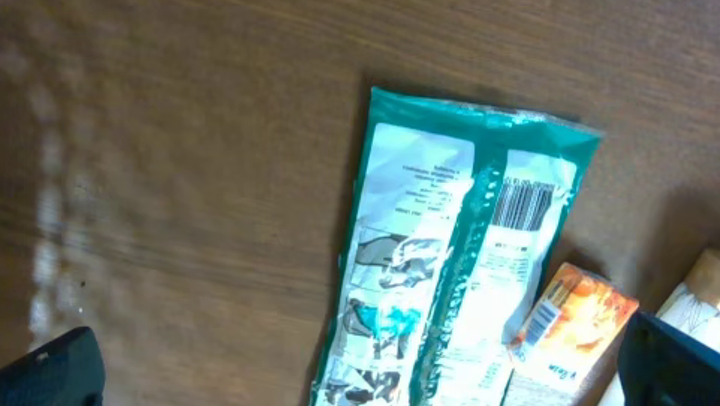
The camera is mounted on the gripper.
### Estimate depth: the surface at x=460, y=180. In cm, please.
~28.2cm

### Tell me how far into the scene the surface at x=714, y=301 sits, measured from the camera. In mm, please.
~306mm

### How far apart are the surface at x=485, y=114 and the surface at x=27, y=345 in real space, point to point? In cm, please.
~32.7cm

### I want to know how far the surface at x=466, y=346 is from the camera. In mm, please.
~324mm

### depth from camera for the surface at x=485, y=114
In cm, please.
~27.8cm

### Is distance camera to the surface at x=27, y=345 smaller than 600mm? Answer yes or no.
yes

